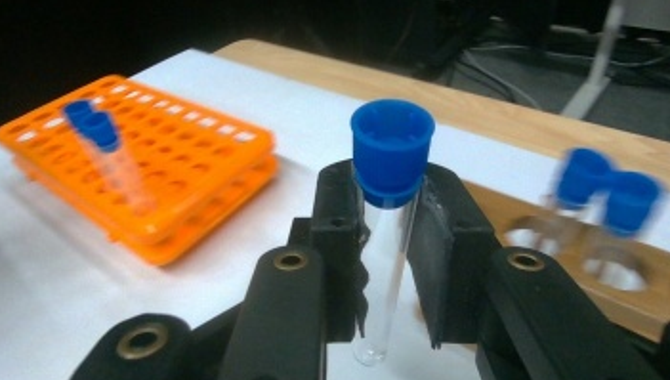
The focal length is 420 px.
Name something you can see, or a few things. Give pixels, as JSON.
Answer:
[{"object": "blue cap", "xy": [392, 149]}]

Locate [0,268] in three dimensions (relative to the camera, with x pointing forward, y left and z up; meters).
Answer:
(0.311, 0.248, -0.058)

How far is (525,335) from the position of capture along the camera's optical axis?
56mm

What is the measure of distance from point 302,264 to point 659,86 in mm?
1881

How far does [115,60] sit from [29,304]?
104.4 cm

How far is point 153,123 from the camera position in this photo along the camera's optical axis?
14.09 inches

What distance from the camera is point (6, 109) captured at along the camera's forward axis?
3.113 feet

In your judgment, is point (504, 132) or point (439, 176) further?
point (504, 132)

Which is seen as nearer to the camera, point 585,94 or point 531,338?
point 531,338

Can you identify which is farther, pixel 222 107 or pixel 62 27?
pixel 62 27

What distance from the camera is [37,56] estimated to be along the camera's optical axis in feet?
3.188

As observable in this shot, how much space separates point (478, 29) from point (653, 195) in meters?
2.024

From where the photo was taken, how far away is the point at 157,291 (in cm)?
28.0

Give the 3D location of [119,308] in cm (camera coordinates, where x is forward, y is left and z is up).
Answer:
(27.3, 14.0, -7.7)

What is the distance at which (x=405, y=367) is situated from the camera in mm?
223

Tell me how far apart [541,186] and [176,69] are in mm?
460

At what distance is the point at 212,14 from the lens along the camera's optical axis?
1.378 meters

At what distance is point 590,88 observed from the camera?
1.464 metres
